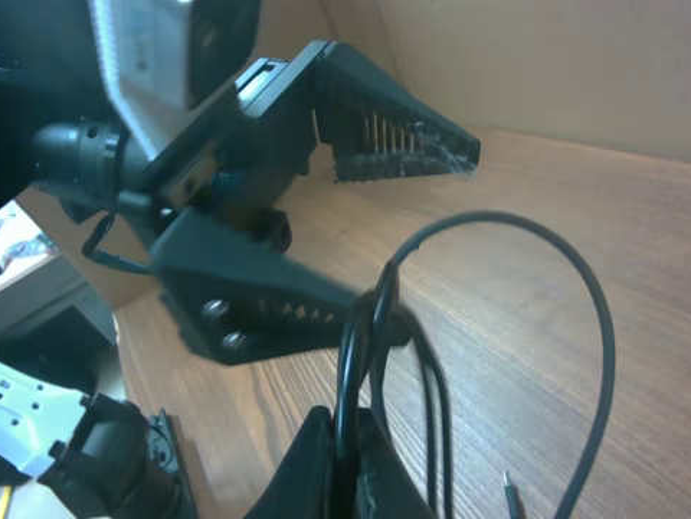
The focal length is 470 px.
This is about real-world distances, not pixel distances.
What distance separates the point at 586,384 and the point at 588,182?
0.342m

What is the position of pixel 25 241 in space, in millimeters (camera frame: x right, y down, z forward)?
(-1181, -67, 1706)

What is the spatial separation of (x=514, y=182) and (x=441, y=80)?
1.072 ft

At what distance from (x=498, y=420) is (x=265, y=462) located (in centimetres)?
25.2

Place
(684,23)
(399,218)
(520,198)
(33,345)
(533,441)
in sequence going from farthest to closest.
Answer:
(33,345), (399,218), (520,198), (684,23), (533,441)

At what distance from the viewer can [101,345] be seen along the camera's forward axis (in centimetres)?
213.0

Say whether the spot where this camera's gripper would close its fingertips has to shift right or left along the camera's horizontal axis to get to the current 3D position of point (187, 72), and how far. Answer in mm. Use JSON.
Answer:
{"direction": "left", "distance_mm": 45}

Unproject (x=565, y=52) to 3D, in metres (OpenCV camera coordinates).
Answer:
(0.323, -0.304, 0.681)

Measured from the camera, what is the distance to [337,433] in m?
0.080

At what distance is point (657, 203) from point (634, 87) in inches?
6.74

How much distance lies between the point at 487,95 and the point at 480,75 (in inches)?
1.55

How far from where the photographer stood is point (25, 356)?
6.377ft

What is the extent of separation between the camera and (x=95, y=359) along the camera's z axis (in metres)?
2.123

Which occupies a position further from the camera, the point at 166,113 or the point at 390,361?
the point at 390,361

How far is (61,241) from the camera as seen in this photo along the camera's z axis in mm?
844

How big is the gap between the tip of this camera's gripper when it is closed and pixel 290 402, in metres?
0.492

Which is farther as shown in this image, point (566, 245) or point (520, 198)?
point (520, 198)

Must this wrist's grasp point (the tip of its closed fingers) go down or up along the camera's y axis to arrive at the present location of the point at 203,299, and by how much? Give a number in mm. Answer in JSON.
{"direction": "up", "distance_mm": 23}

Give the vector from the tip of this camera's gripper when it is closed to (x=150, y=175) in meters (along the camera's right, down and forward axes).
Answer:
(-0.066, -0.064, 0.064)

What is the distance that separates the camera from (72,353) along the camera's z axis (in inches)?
81.26

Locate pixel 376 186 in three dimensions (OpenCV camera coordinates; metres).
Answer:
(0.060, -0.140, 0.900)

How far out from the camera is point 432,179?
0.841m

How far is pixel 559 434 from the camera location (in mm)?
411

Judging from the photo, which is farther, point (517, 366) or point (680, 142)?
point (680, 142)

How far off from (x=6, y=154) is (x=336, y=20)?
87.2 cm

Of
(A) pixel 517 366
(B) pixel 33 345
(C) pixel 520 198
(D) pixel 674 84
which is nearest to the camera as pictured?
(A) pixel 517 366

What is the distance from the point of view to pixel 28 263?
1695mm
